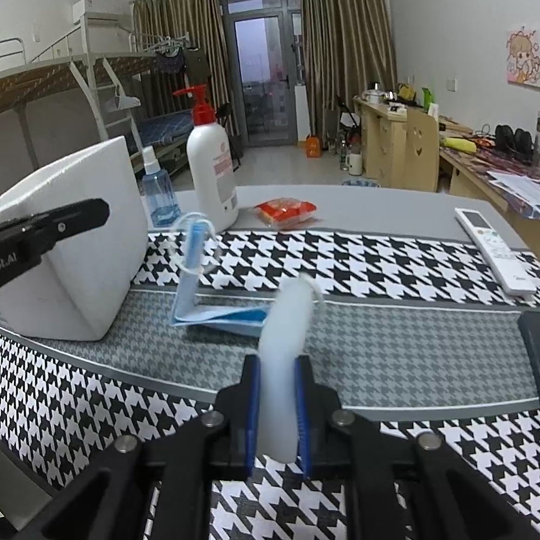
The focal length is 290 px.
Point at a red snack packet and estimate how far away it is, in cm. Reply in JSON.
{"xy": [285, 210], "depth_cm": 36.1}
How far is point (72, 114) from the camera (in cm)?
199.7
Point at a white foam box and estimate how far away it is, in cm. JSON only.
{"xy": [57, 262], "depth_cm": 17.9}
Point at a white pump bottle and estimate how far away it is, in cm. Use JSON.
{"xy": [212, 169], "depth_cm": 32.1}
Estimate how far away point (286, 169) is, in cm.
276.7
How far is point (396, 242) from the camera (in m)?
0.331
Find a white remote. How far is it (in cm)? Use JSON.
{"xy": [495, 249], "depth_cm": 27.7}
